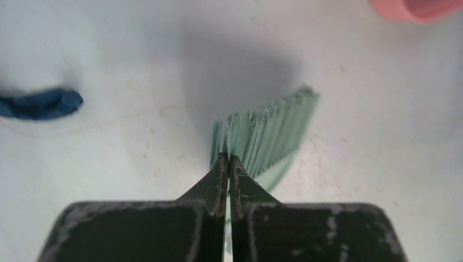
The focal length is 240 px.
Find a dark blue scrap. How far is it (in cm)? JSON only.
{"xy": [48, 105], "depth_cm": 19.3}
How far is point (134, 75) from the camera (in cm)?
20.0
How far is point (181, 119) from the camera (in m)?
0.22
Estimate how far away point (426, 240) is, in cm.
32.7
